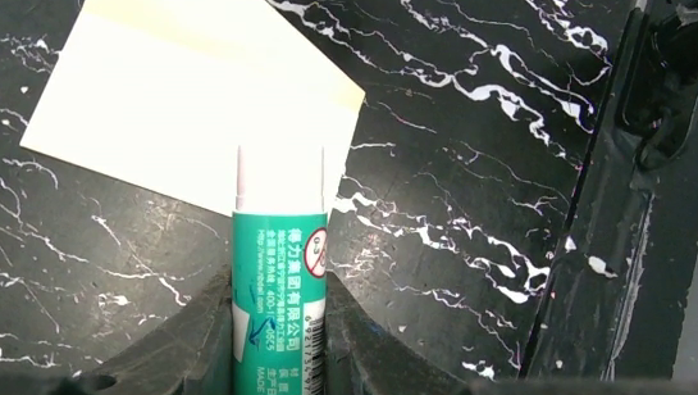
Work out how far the surface at <538, 175> is from the camera's viewpoint. In cm, please. No need to be exact.
48
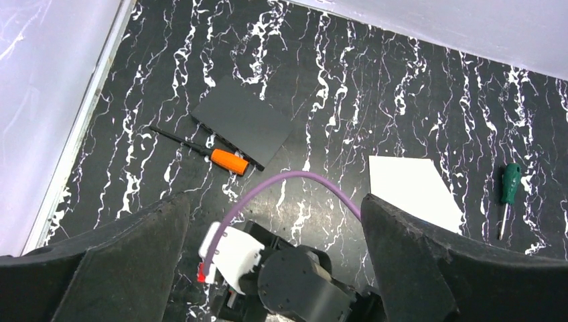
Work out how far the surface at <187, 137> is from the camera's viewpoint. In cm, please. No need to be exact.
51
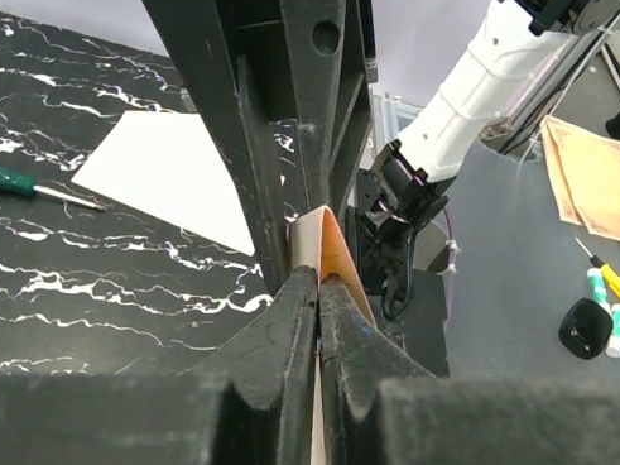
Work out how far the surface at <215, 135> is from the camera's viewpoint. In cm, please. No need to be exact.
17
